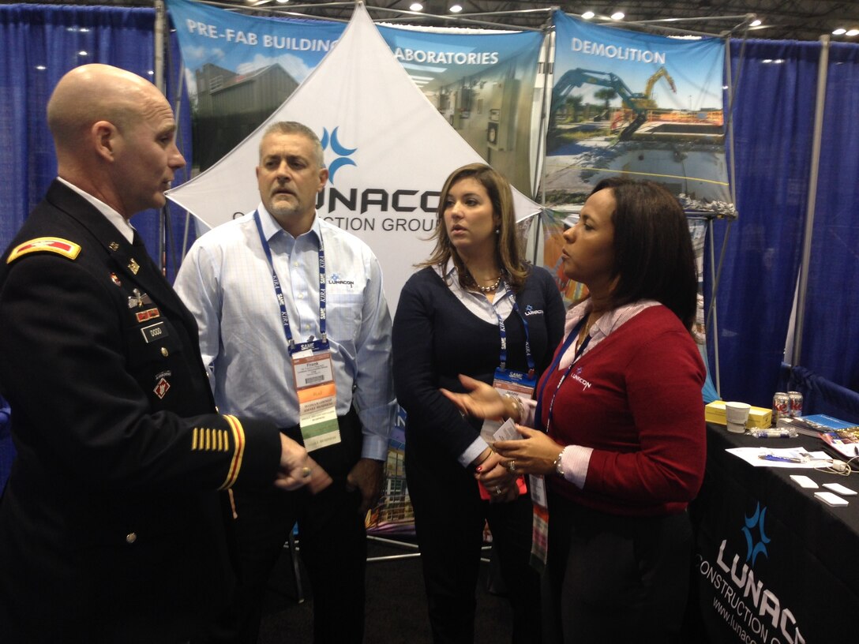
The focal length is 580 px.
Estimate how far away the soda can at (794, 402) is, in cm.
254.5
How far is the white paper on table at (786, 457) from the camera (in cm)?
198.8
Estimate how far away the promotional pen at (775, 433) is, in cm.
221.9
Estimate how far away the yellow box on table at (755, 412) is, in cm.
232.4
